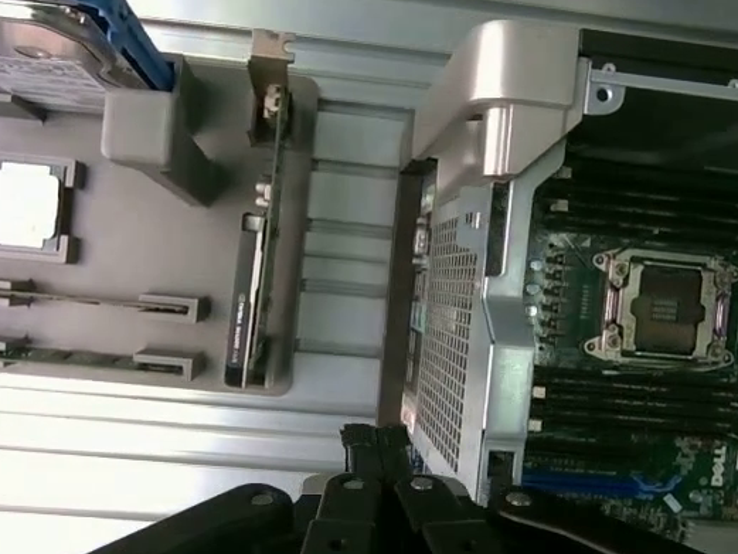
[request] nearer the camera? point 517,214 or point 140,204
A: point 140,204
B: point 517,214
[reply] B
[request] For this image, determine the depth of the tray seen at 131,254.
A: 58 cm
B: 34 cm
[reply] B
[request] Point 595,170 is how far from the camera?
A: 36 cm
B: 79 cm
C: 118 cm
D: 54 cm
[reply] A
